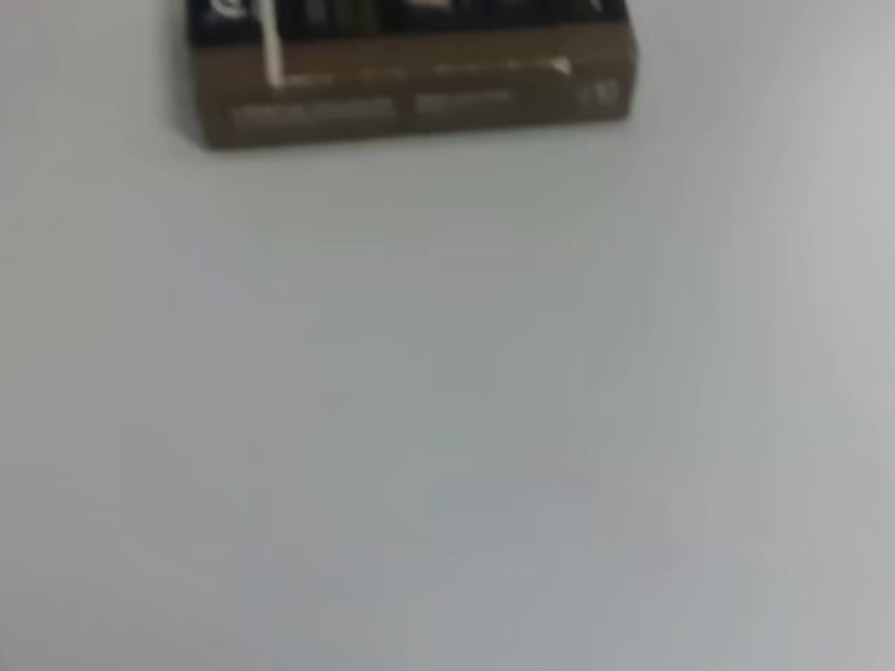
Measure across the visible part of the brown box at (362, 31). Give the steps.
Real span ≈ 14.2 cm
Endpoints: (191, 44), (625, 12)
Span in the image = √((625 − 191)² + (44 − 12)²) = 435 px
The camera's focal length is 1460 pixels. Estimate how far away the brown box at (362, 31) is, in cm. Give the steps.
Distance = focal length × real span ÷ span in the image = 1460 × 14.2 ÷ 435 = 47.7 cm
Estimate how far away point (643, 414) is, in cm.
46.2
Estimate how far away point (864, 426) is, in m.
0.464
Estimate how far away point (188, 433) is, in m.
0.448
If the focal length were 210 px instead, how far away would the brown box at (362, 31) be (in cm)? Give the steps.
Distance = focal length × real span ÷ span in the image = 210 × 14.2 ÷ 435 = 6.9 cm
